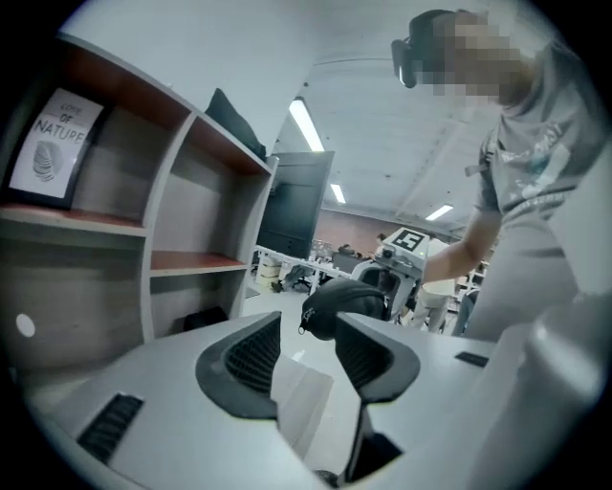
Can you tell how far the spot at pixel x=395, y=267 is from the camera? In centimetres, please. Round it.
25 cm

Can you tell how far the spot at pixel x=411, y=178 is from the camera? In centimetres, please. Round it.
248 cm

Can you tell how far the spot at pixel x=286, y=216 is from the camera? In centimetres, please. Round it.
90 cm

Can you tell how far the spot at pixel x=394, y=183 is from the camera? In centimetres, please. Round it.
290 cm

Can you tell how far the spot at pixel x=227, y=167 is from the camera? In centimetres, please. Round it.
37 cm

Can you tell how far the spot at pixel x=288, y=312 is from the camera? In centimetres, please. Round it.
207 cm

